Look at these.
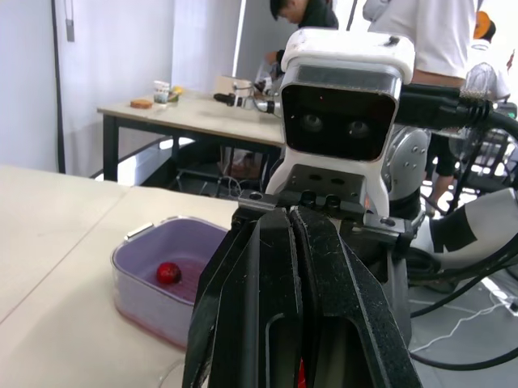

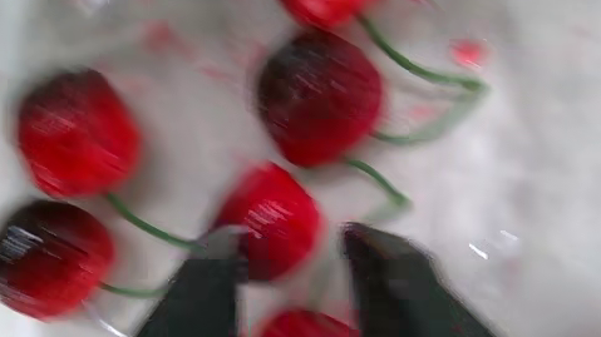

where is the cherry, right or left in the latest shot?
Left
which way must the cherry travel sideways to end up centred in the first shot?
Right
